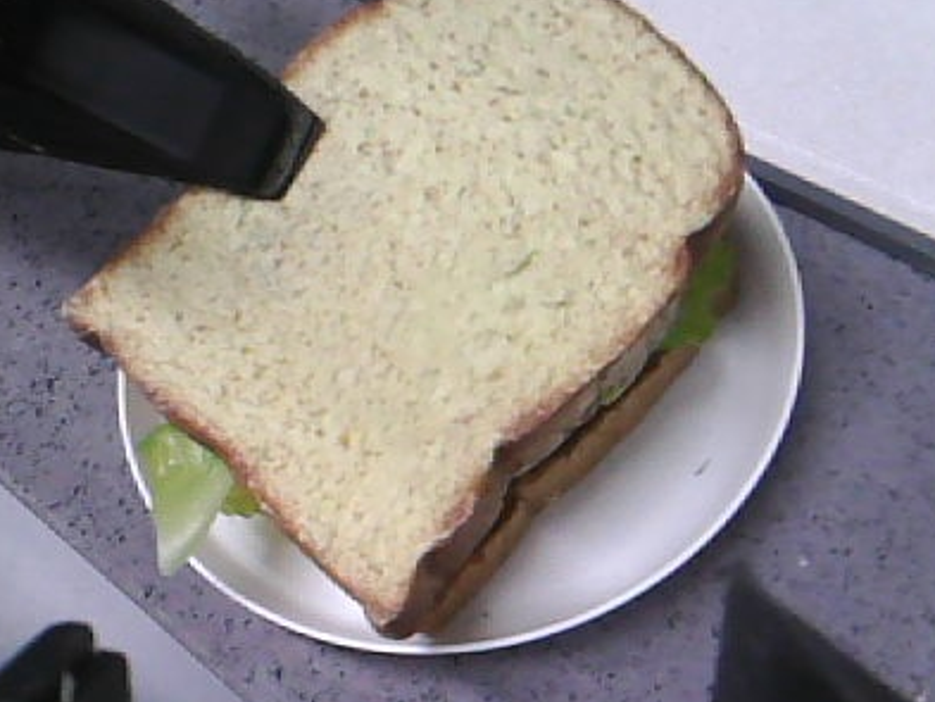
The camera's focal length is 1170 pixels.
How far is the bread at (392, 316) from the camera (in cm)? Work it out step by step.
Actual size: about 13.7 cm
Edge pixels: (240, 478), (661, 34)
Apparent size = sqrt((661 - 240)^2 + (478 - 34)^2) = 612 px
Depth = focal length * actual size / apparent size = 1170 * 13.7 / 612 = 26.2 cm
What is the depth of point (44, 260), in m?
0.384
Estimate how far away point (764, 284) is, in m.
0.307
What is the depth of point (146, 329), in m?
0.275
